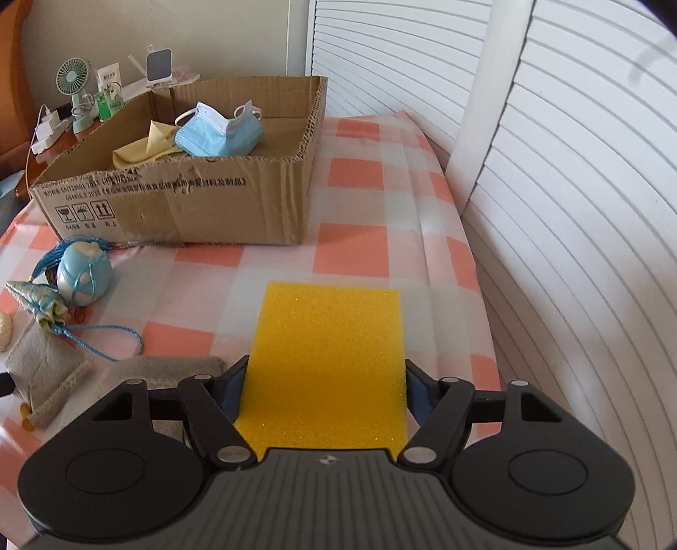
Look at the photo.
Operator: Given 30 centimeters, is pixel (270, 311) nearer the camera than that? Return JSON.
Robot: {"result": true}
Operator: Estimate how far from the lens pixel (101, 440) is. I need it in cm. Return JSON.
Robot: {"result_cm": 5.1}
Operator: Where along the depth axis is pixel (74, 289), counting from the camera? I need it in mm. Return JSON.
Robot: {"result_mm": 171}
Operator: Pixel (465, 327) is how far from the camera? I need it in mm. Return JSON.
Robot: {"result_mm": 202}
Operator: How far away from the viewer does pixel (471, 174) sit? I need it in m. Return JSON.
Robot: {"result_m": 0.308}
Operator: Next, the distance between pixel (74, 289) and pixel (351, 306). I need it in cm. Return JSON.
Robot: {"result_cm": 19.3}
